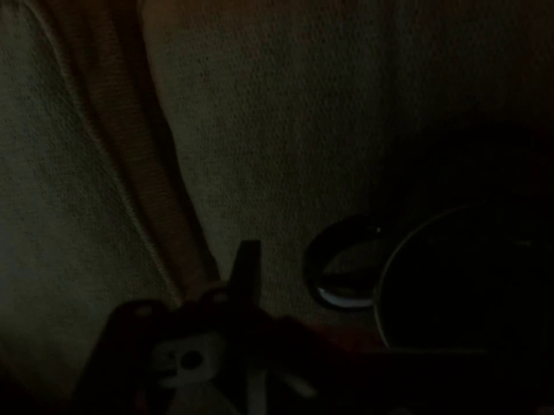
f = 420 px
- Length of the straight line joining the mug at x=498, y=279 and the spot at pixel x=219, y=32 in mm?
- Just about 181 mm.
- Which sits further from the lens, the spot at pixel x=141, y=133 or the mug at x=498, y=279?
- The spot at pixel x=141, y=133 is farther.
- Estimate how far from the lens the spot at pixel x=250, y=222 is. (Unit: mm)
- That's 266 mm.
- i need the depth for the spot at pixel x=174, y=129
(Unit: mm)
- That's 272 mm.
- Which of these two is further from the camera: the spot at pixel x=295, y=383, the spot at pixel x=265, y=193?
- The spot at pixel x=265, y=193 lies farther out.
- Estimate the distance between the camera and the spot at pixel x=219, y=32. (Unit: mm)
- Looks like 229 mm.
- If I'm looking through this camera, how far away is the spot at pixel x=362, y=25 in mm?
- 199 mm or so.
